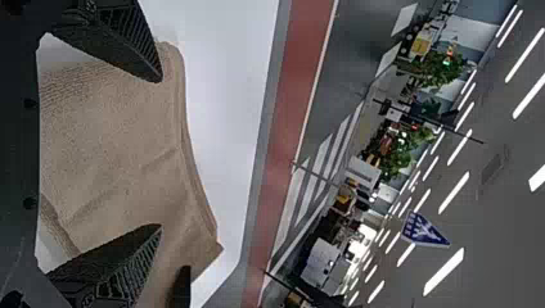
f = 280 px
How much farther from the viewer is the point at (454, 262) than the point at (414, 225)? Roughly is fine. Answer: 1.2 m
How far off is the point at (318, 27) from whoever took this picture? Roughly is fine. Answer: 2.7 m
What's the z-distance of the point at (19, 55) from the camera? Roughly is fine. Answer: 0.1 m
need distance the point at (19, 55) to the point at (522, 250)
Roughly is fine. Answer: 4.1 m
is the point at (522, 250) closer than 1.5 m to the camera Answer: nope
